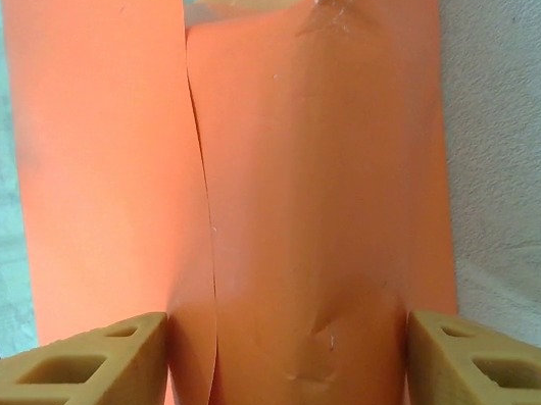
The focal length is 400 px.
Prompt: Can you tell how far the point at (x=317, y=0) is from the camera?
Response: 5.9 cm.

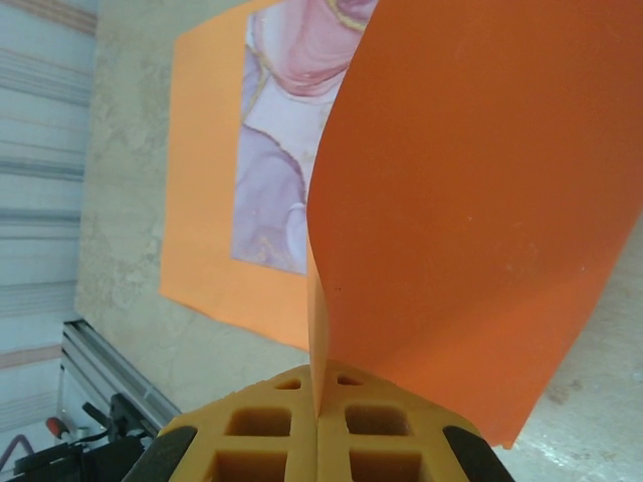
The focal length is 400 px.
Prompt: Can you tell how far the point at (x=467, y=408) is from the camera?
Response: 18.7 cm.

